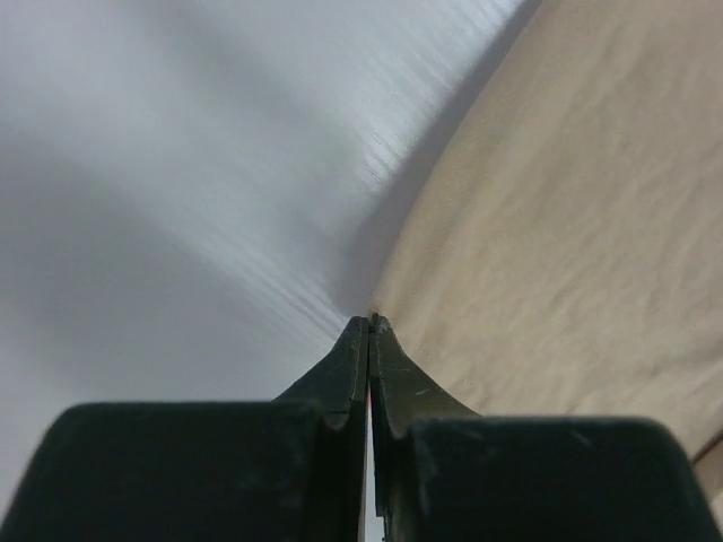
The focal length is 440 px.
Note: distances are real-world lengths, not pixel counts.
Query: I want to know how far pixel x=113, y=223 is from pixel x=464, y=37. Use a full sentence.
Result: Pixel x=113, y=223 and pixel x=464, y=37 sit about 14.1 centimetres from each other.
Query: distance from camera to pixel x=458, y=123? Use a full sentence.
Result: Looking through the camera, pixel x=458, y=123 is about 16.0 centimetres away.
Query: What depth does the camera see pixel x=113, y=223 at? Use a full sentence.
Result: The scene depth at pixel x=113, y=223 is 16.0 centimetres.
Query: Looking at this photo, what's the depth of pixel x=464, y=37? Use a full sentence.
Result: Pixel x=464, y=37 is at a depth of 15.1 centimetres.
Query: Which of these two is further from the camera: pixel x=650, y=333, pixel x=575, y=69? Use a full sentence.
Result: Depth comparison of pixel x=650, y=333 and pixel x=575, y=69: the farther is pixel x=650, y=333.
